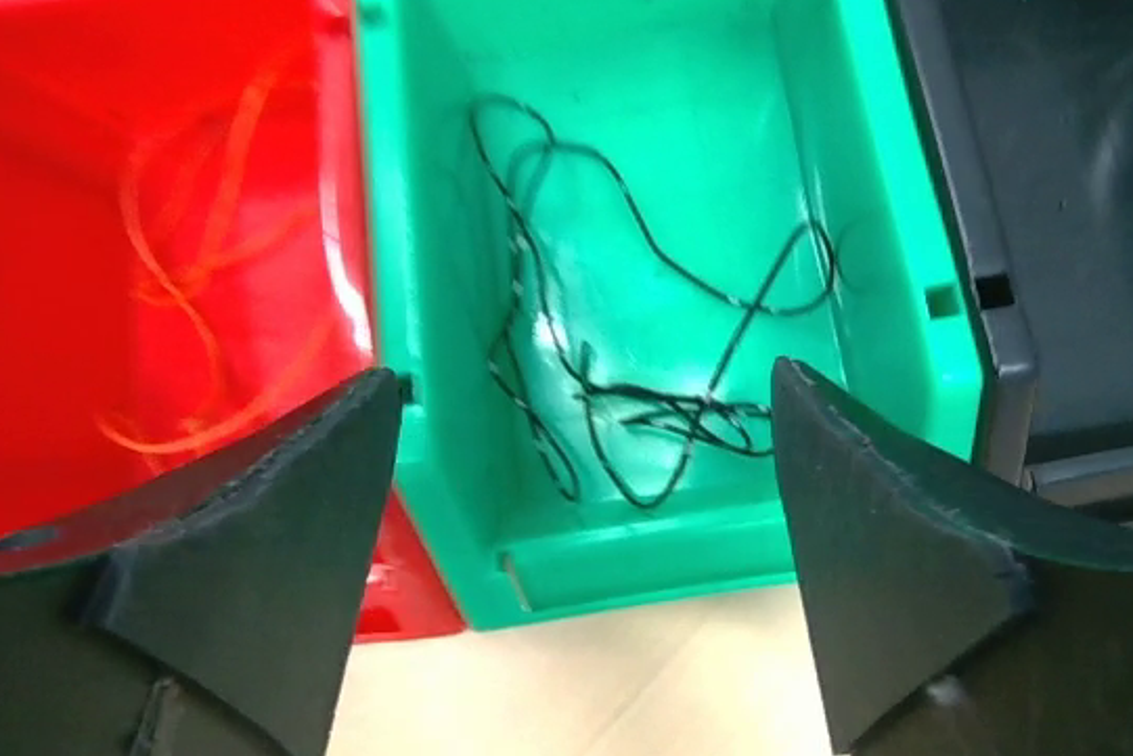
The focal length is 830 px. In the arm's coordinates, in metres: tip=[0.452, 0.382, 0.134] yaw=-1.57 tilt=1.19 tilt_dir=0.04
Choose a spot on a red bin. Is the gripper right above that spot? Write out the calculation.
Red bin: at (21, 82)
Spot straight below the gripper: (629, 444)
Error right in the image ≈ -0.158 m
Error up in the image ≈ 0.092 m
Image right, in the arm's axes = (cos(yaw), sin(yaw)) = (cos(-1.57), sin(-1.57)) = (0.001, -1.000)
Image up, in the arm's axes = (-sin(yaw), cos(yaw)) = (1.000, 0.001)
Move = error right * image right + error up * image up = -0.158 * (0.001, -1.000) + 0.092 * (1.000, 0.001) = (0.092, 0.158) m
New position = tip + move = (0.452, 0.382) + (0.092, 0.158) = (0.544, 0.540) m
Distance to move = sqrt(0.092^2 + 0.158^2) = 0.183 m
Lined up (within 0.02 m)? 0.183 >= 0.02, so no
